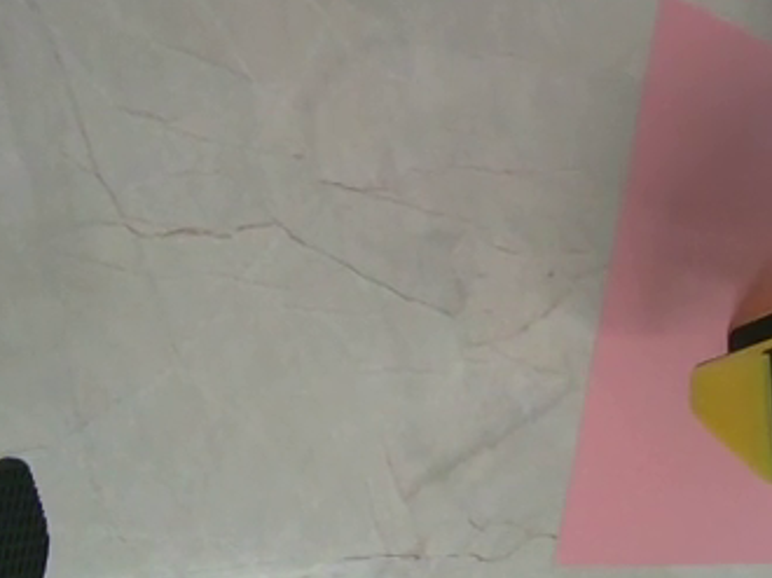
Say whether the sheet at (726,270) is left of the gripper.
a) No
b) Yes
a
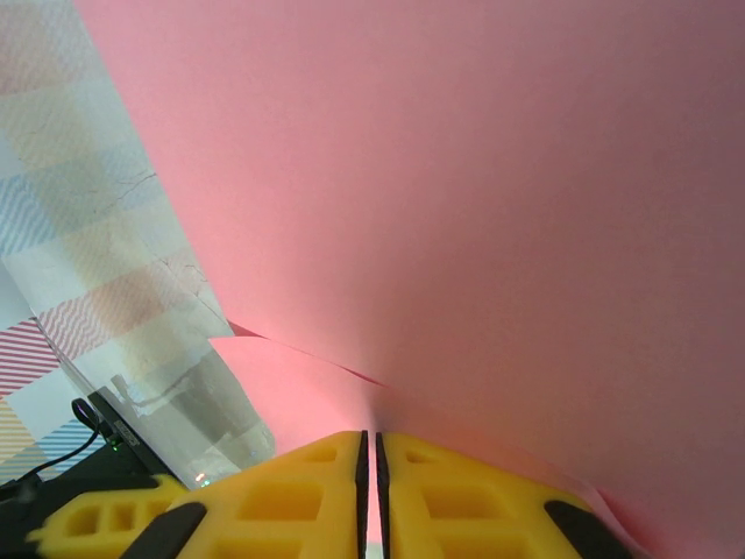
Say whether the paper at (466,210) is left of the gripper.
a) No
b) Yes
a
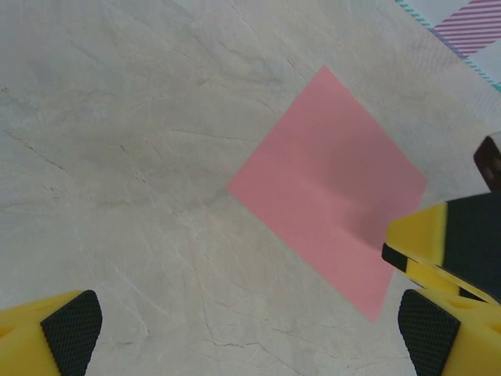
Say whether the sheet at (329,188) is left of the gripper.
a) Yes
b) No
b
